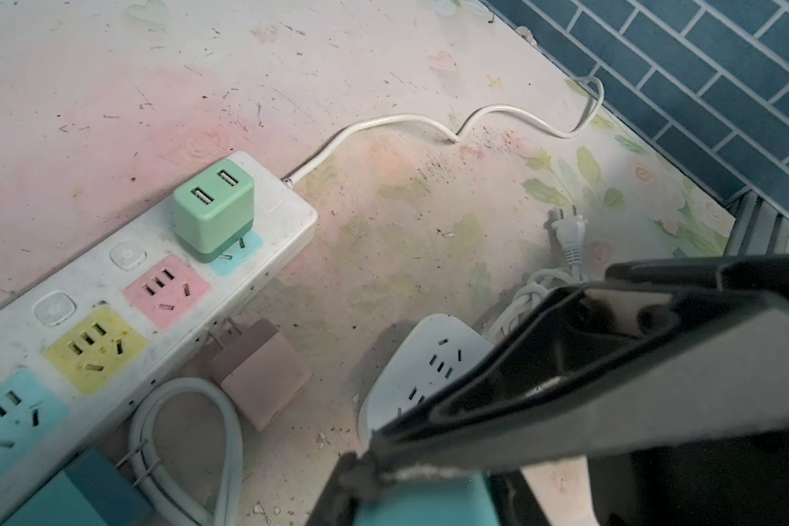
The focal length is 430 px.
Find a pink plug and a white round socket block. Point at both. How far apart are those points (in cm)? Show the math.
Pink plug: pixel (259, 374), depth ≈ 25.4 cm
White round socket block: pixel (424, 367), depth ≈ 28.2 cm
Gap in the image plane ≈ 9.6 cm
Depth gap = 28.2 - 25.4 = 2.8 cm
Straight-line distance = sqrt(gap in the image plane^2 + depth gap^2) = sqrt(9.6^2 + 2.8^2) = 10.0 cm
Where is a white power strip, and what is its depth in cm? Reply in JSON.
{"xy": [282, 227], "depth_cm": 30.3}
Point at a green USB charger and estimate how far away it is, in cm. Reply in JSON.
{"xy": [212, 212], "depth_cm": 24.2}
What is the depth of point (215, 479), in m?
0.243
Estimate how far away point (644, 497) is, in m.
0.122
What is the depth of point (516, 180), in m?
0.450
